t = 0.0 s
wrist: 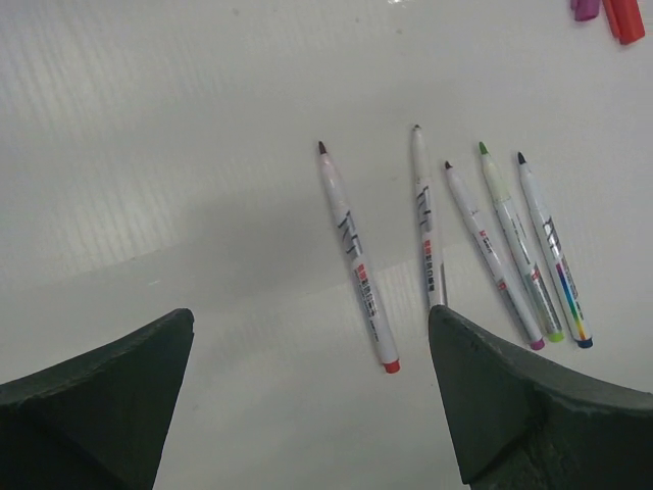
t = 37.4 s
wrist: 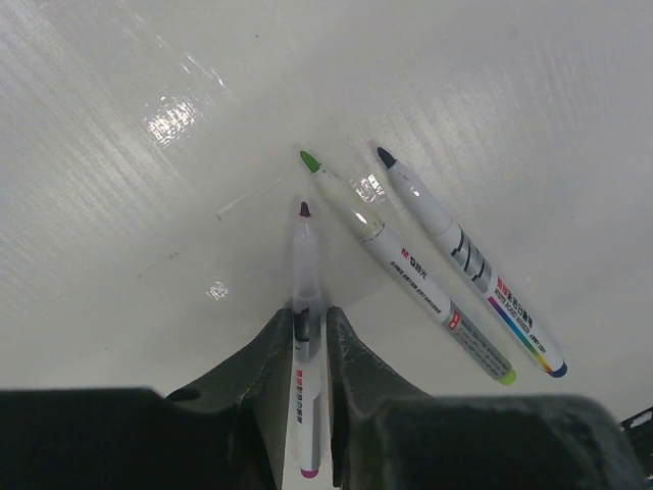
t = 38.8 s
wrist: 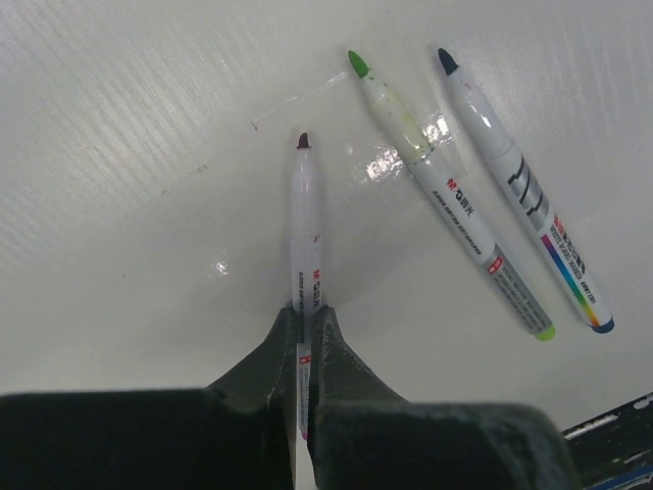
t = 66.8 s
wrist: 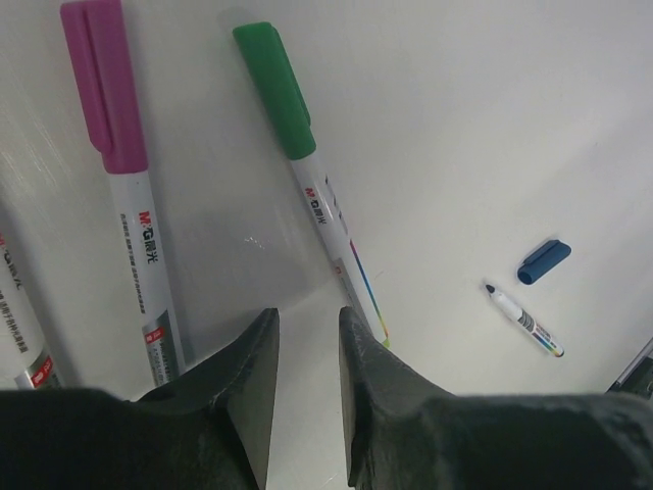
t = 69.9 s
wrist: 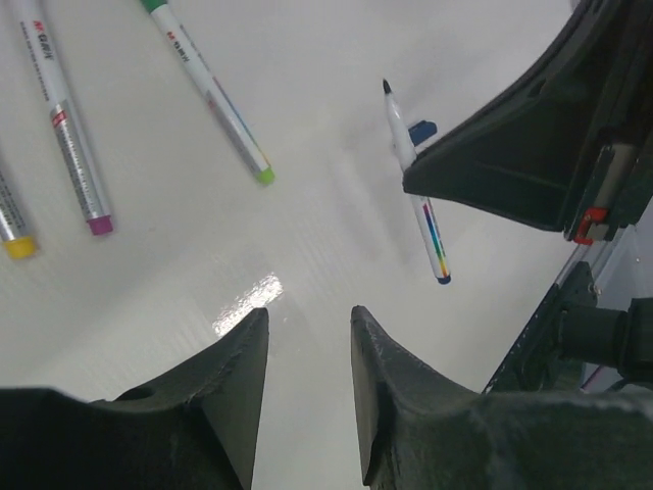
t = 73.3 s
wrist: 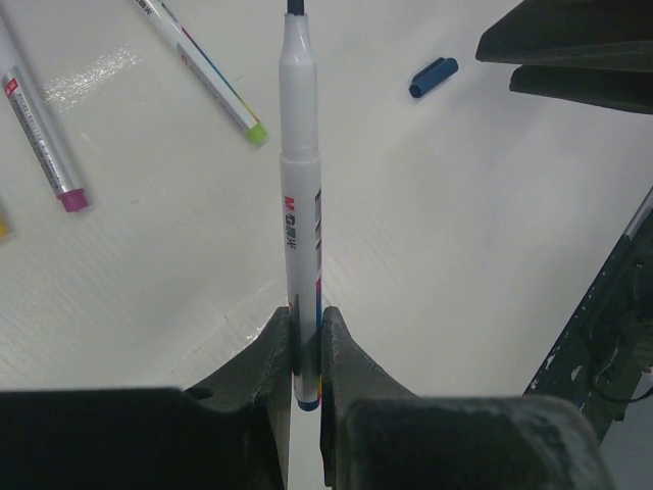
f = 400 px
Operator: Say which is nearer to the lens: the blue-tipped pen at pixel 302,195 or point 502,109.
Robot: blue-tipped pen at pixel 302,195
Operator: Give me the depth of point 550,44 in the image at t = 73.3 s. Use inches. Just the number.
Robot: 6.8
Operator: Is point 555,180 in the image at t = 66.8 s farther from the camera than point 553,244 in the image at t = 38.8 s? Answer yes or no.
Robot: Yes.
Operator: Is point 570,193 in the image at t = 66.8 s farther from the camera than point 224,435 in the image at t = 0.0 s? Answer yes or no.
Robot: Yes.
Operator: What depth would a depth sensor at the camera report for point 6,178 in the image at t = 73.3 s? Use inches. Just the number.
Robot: 6.2
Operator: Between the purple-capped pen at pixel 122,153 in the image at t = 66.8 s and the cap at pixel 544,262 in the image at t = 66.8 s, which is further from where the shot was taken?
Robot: cap
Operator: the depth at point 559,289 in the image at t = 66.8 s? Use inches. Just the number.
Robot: 11.3
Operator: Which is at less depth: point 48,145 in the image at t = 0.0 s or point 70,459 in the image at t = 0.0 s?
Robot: point 70,459 in the image at t = 0.0 s
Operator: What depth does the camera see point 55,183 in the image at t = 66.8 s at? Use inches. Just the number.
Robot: 4.0
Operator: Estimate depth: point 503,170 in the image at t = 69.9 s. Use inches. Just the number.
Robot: 7.3
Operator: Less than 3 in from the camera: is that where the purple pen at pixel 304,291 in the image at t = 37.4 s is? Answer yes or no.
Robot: No.
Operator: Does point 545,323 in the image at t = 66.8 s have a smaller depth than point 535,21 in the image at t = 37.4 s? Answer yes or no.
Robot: No.
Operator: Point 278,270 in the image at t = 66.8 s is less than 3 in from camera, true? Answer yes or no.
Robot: No.
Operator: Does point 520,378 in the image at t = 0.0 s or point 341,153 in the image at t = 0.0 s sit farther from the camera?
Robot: point 341,153 in the image at t = 0.0 s
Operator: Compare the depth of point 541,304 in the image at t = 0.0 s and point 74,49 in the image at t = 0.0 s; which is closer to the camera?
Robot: point 74,49 in the image at t = 0.0 s
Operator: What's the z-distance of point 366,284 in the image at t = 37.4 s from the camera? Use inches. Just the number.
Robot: 5.8
